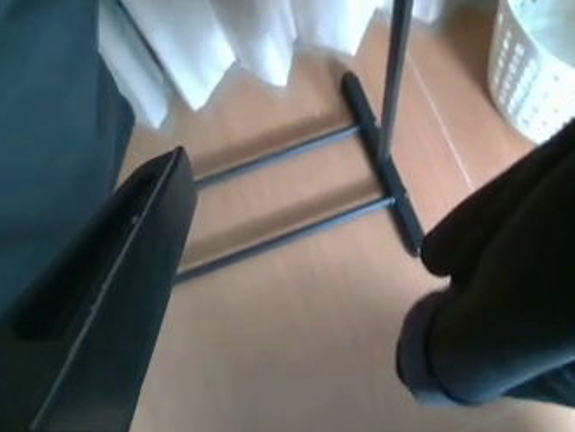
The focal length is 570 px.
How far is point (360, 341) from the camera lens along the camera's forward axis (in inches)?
40.88

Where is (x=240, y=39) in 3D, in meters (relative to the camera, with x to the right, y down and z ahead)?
(-0.082, -0.320, 1.043)

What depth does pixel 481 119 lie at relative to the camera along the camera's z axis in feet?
3.661

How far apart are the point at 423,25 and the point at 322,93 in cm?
26.8

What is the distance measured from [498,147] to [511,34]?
0.960 feet

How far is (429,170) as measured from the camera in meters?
1.099

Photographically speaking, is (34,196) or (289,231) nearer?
(34,196)

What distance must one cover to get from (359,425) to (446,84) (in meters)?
0.679

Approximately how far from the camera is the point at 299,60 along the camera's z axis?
118.1cm

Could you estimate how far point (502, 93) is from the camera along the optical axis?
3.360 feet

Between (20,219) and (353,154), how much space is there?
2.705ft

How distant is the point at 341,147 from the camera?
1126 millimetres

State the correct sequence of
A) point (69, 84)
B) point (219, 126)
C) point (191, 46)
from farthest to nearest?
point (219, 126), point (191, 46), point (69, 84)

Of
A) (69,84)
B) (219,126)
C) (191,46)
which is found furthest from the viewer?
(219,126)

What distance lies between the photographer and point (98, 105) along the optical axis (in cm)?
40.6

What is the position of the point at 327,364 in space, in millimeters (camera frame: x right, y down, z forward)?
(75, 263, 1034)

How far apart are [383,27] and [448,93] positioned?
0.655 feet

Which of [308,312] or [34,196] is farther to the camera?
[308,312]

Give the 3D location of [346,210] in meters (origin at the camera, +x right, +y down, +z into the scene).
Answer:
(0.115, -0.011, 1.082)

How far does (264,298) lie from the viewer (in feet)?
3.521

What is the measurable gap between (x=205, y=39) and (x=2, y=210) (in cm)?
74.9

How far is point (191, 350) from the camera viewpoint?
106.3 cm
